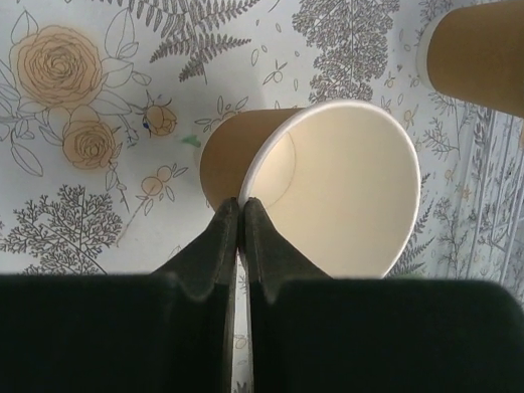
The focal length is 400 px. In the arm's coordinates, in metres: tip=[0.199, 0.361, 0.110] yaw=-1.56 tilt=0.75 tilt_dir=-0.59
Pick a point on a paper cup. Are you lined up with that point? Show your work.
Paper cup: pixel (331, 169)
Where the gripper would land if lowered straight down: (168, 150)
Offset right in the image ≈ 0.070 m
Offset up in the image ≈ -0.005 m
Image right, in the arm's axes = (cos(yaw), sin(yaw)) = (cos(-1.56), sin(-1.56)) = (0.011, -1.000)
Image up, in the arm's axes = (-sin(yaw), cos(yaw)) = (1.000, 0.011)
Move = offset right · image right + offset up · image up = 0.070 · (0.011, -1.000) + (-0.005) · (1.000, 0.011) = (-0.004, -0.070) m
New position = tip + move = (0.199, 0.361) + (-0.004, -0.070) = (0.195, 0.291) m
Length of the move = √((-0.004)² + (-0.070)²) = 0.070 m
Lined up (within 0.02 m)? 0.070 ≥ 0.02, so no
